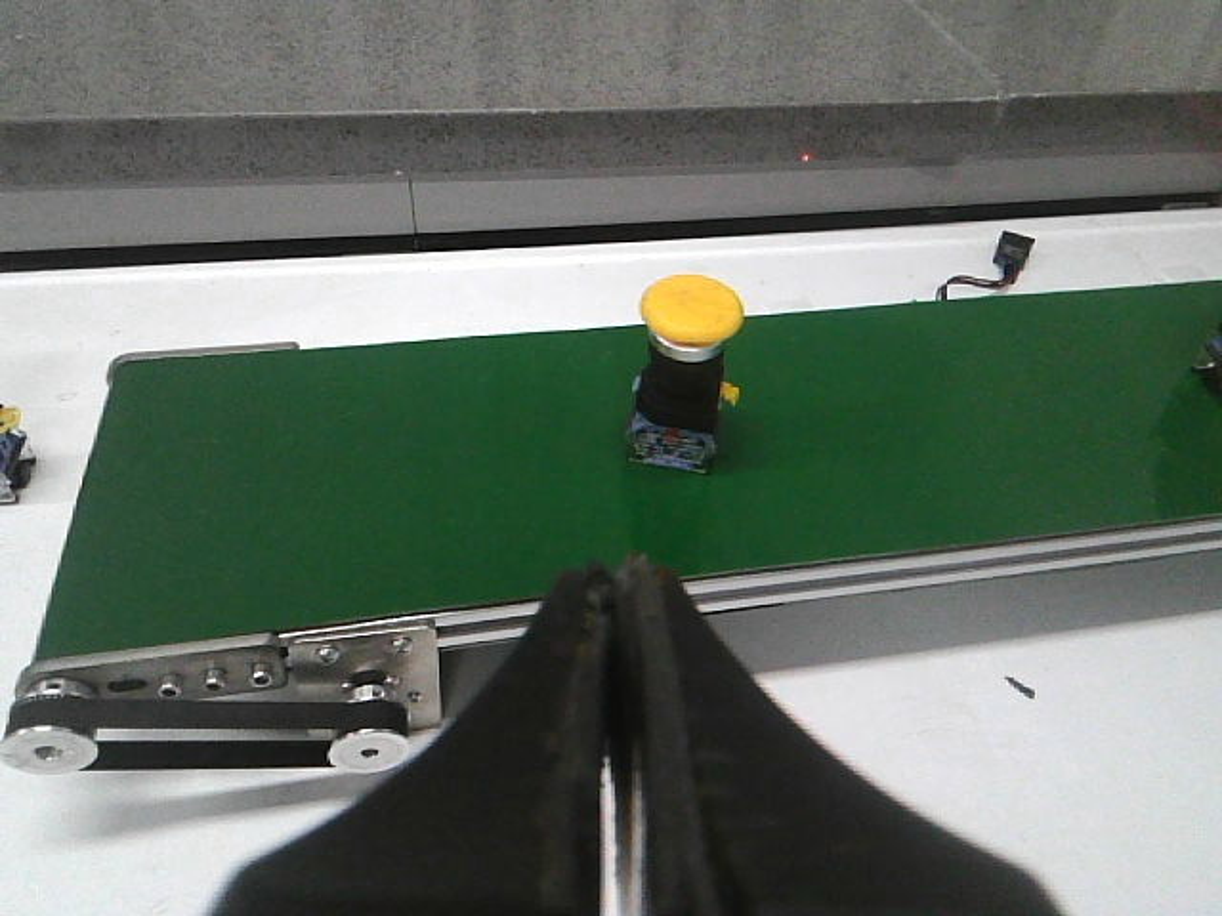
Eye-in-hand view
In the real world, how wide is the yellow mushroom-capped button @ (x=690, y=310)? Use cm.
The yellow mushroom-capped button @ (x=690, y=310) is approximately 3.6cm in width.
